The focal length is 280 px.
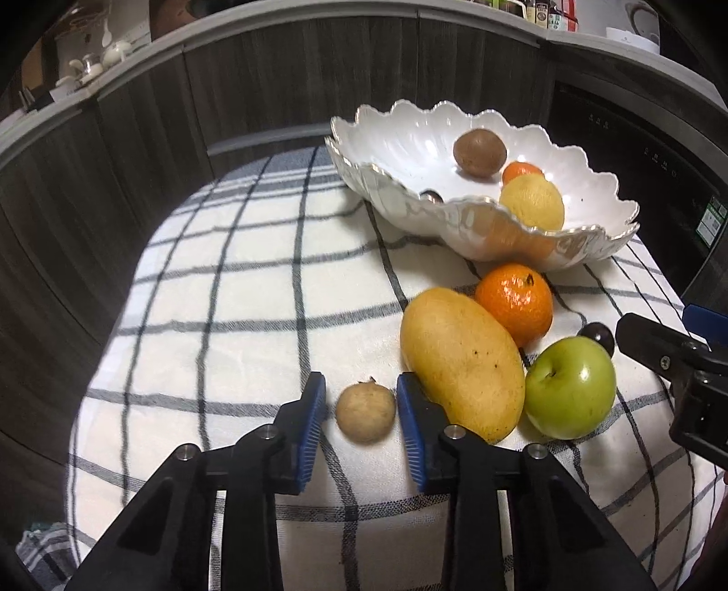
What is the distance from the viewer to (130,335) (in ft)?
0.501

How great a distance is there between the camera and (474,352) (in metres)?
0.107

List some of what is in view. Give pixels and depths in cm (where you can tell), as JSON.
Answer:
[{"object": "small tan longan", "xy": [365, 412], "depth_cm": 10.4}, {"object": "checked cloth", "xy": [228, 296], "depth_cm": 17.3}, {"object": "small mandarin", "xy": [521, 172]}, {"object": "kiwi", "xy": [480, 152], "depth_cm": 23.1}, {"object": "yellow mango", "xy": [462, 364], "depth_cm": 10.6}, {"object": "dark plum", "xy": [599, 339]}]

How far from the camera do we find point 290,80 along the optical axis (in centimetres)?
51.0

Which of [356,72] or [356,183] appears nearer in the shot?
[356,183]

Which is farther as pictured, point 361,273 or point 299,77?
point 299,77

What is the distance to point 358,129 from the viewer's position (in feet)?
0.774

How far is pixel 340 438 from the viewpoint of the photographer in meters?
0.116

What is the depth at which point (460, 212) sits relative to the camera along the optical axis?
125mm

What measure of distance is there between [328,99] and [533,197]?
2.128ft

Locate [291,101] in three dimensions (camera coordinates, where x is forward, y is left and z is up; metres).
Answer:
(0.557, 0.178, 0.535)

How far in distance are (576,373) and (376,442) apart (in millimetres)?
91

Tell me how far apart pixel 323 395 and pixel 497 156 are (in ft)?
0.901

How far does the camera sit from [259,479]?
58 mm

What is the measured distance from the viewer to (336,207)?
0.239m

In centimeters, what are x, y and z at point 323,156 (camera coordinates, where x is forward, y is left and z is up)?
(32.6, 4.9, 20.1)

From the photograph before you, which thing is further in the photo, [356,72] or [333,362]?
[356,72]

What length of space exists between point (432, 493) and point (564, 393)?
0.067 meters
